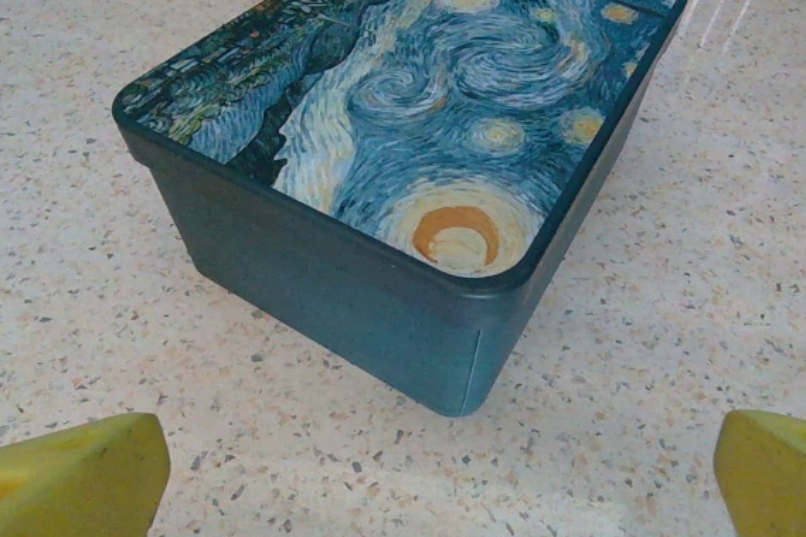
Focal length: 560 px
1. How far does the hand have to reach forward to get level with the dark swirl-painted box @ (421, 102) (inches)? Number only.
4
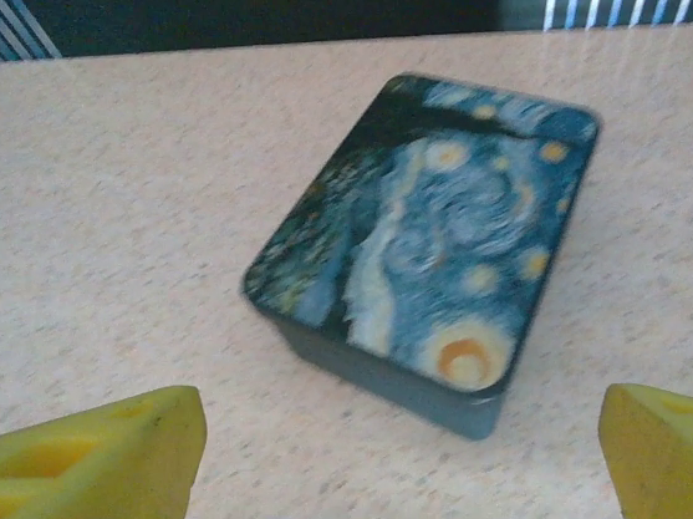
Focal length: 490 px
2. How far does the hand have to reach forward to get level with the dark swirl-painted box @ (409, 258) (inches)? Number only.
5
